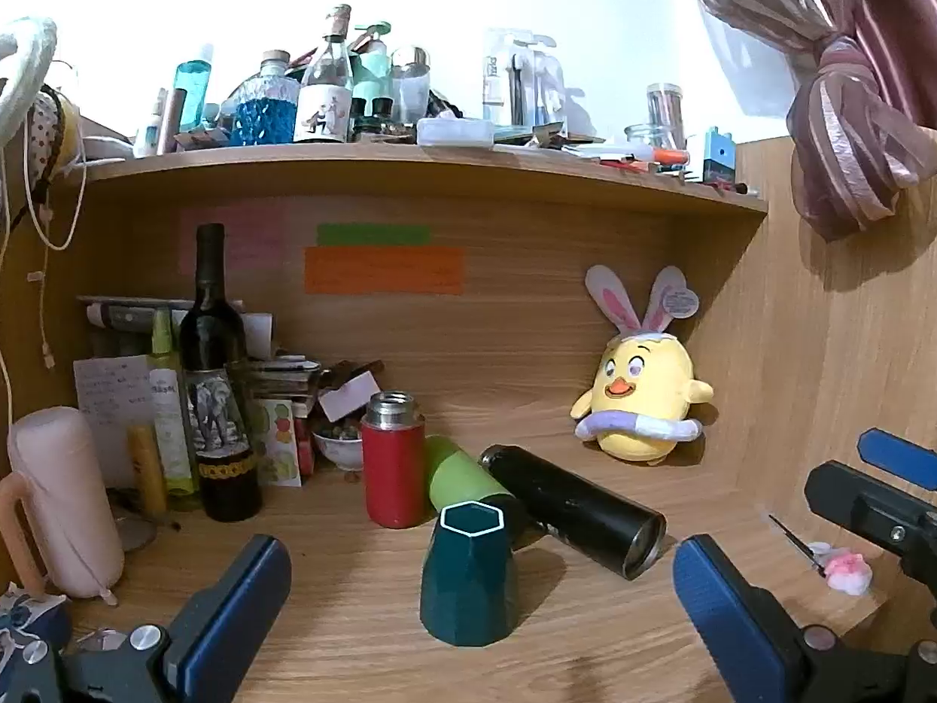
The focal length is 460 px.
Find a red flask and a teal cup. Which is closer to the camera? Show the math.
Red flask: at (393, 425), depth ≈ 41.5 cm
Teal cup: at (468, 578), depth ≈ 28.6 cm
Comparison: 28.6 < 41.5
Answer: teal cup
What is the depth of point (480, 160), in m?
0.36
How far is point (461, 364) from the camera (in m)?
0.64
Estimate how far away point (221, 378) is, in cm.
37.7
